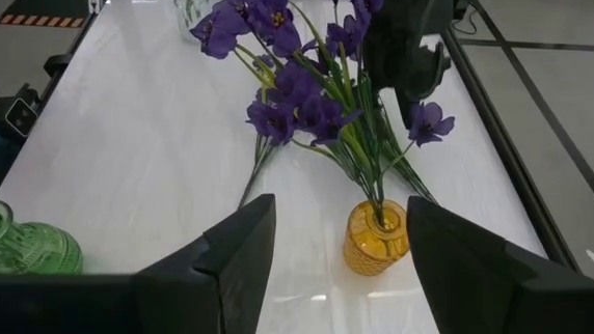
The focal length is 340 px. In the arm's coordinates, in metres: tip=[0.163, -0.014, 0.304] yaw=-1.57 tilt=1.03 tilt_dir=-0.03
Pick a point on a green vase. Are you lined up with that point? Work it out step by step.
Green vase: pixel (20, 241)
Where the gripper would land, going straight down: below the image
Offset right in the image ~ -0.271 m
Offset up in the image ~ 0.069 m
Image right, in the arm's axes = (cos(yaw), sin(yaw)) = (cos(-1.57), sin(-1.57)) = (0.001, -1.000)
Image up, in the arm's axes = (-sin(yaw), cos(yaw)) = (1.000, 0.001)
Move = offset right * image right + offset up * image up = -0.271 * (0.001, -1.000) + 0.069 * (1.000, 0.001) = (0.069, 0.271) m
Target = tip + move = (0.163, -0.014) + (0.069, 0.271) = (0.232, 0.257) m
Distance to move = sqrt(0.069**2 + 0.271**2) = 0.280 m
Lined up (within 0.02 m)? 0.280 >= 0.02, so no
